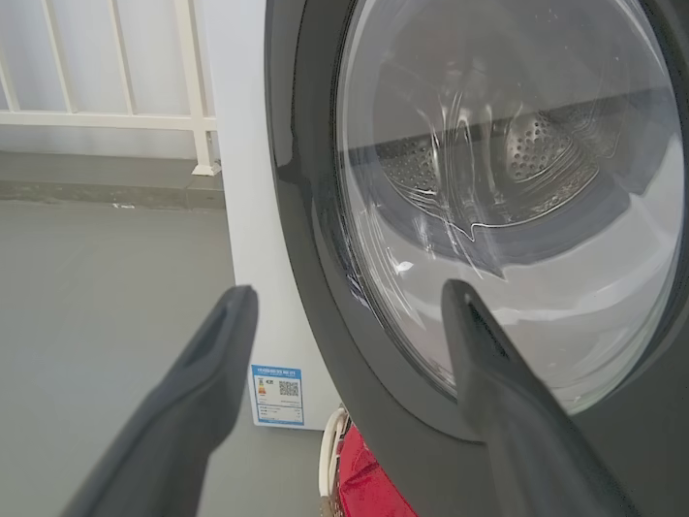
Could you estimate how far the spot at pixel 31,116 is from the camera, in inches? Digits only.
51.0
Could you estimate how far the spot at pixel 54,47 is from the camera, in inches? Digits only.
46.3
Could you estimate how far the white railing at 42,118 is from the camera, in inches? Digits only.
51.0
Could you estimate how far the spot at pixel 217,220 is from the camera, in inches? Digits only.
48.3
Could you estimate how far the spot at pixel 150,240 is from the camera, in inches? Digits only.
45.6
Could you estimate how far the spot at pixel 109,285 is from the camera, in inches? Digits only.
39.6
